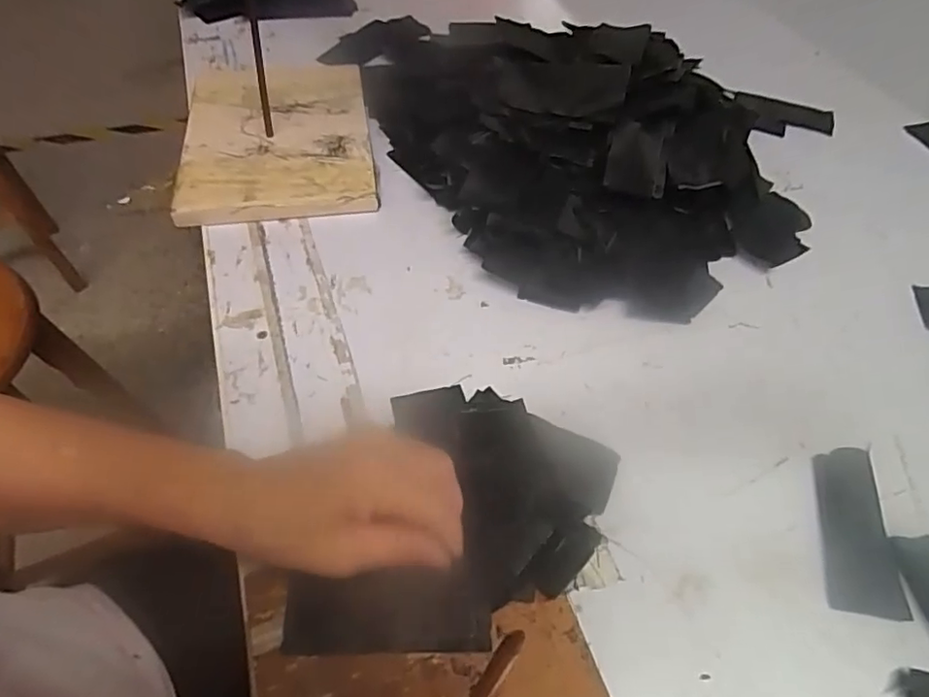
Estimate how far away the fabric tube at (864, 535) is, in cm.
38.0
